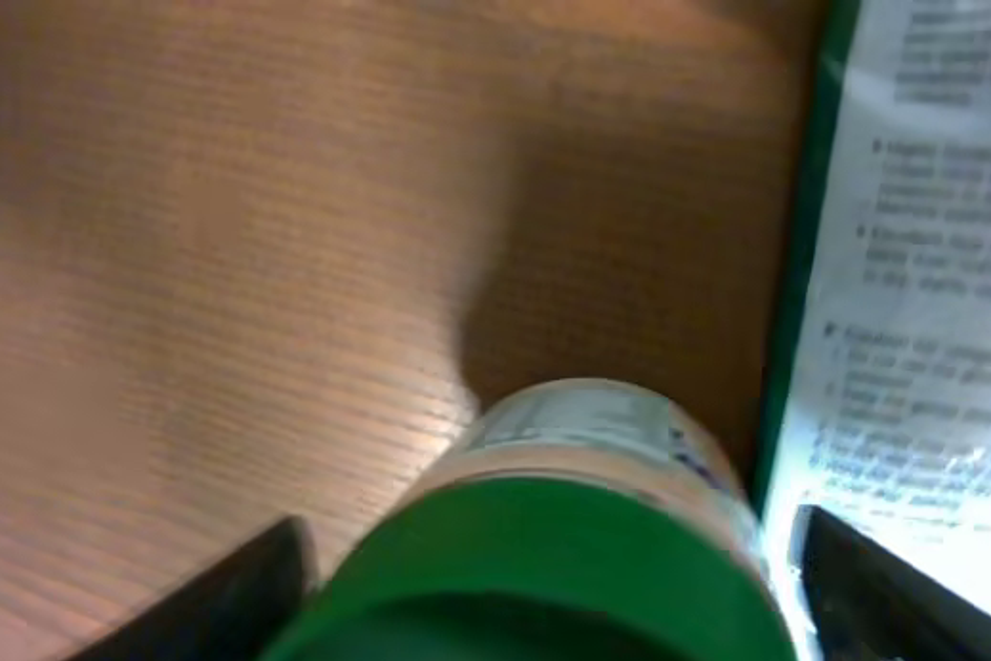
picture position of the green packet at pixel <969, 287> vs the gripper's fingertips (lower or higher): higher
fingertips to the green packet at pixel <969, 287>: 8.6 cm
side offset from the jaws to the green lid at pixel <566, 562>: 0.3 cm to the right
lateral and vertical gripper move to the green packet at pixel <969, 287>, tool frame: 7.3 cm to the right, 3.6 cm up
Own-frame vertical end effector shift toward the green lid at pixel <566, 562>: up
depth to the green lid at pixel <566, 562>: 5.7 cm
